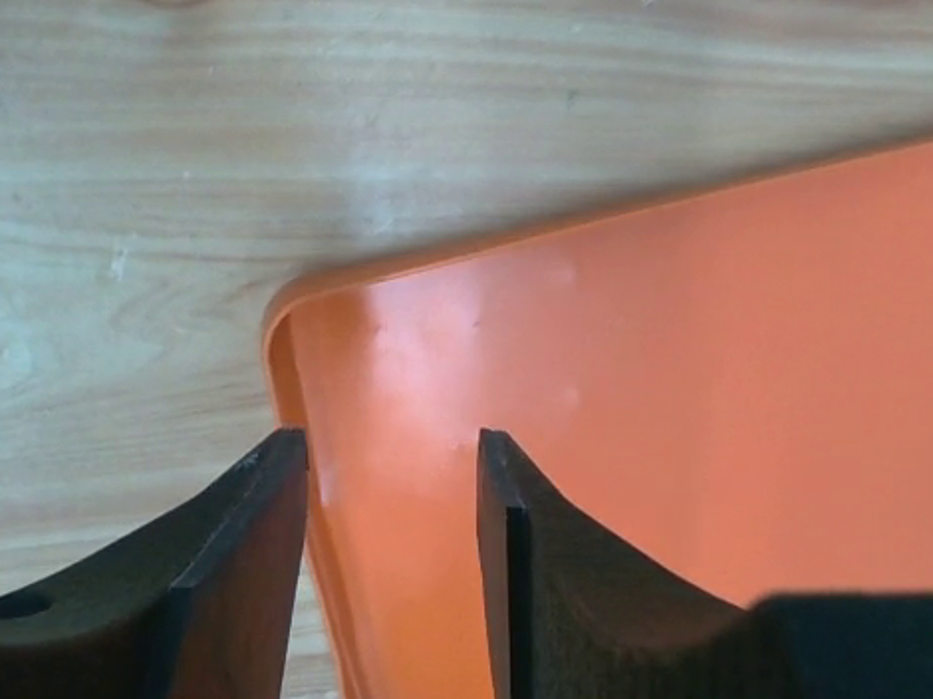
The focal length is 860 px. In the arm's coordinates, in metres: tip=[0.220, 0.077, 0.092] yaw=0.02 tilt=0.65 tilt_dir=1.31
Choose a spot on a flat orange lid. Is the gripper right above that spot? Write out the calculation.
Flat orange lid: at (822, 386)
Where the gripper would land: (344, 350)
Offset right in the image ≈ 0.144 m
Offset up in the image ≈ -0.020 m
Image right, in the arm's axes = (cos(yaw), sin(yaw)) = (cos(0.02), sin(0.02)) = (1.000, 0.020)
Image up, in the arm's axes = (-sin(yaw), cos(yaw)) = (-0.020, 1.000)
Move = offset right · image right + offset up · image up = 0.144 · (1.000, 0.020) + (-0.020) · (-0.020, 1.000) = (0.144, -0.017) m
New position = tip + move = (0.220, 0.077) + (0.144, -0.017) = (0.364, 0.060) m
Length of the move = √(0.144² + (-0.017)²) = 0.145 m
Lined up (within 0.02 m)? 0.145 ≥ 0.02, so no
